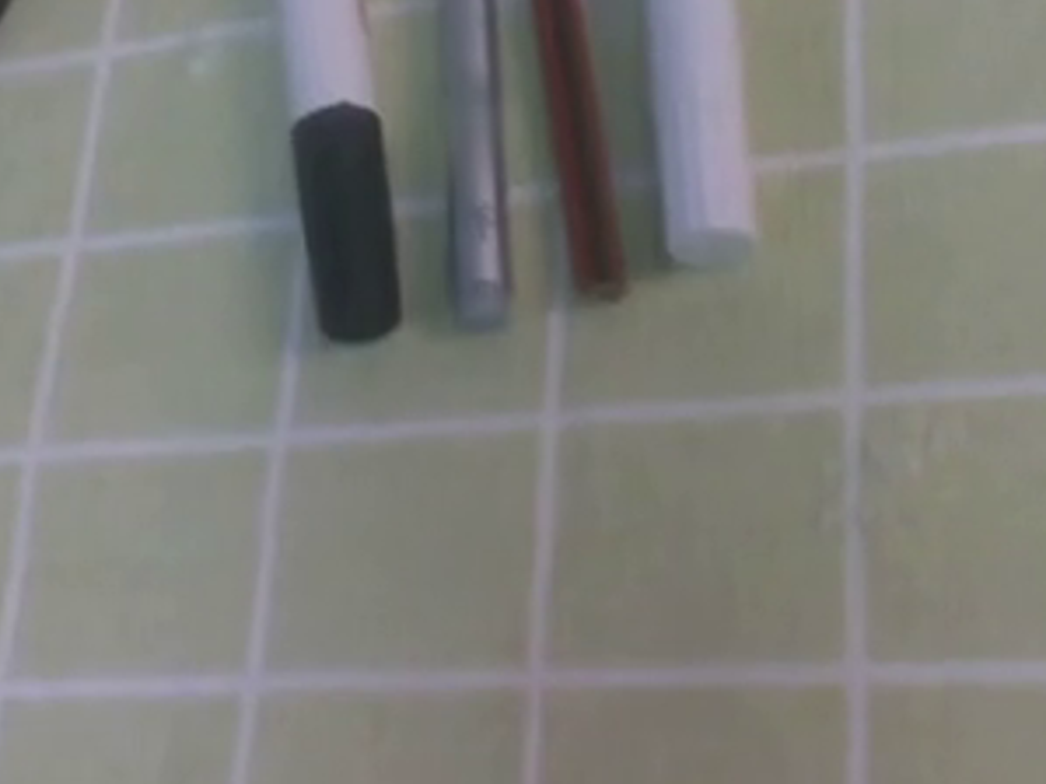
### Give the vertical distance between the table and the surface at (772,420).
0.0 cm

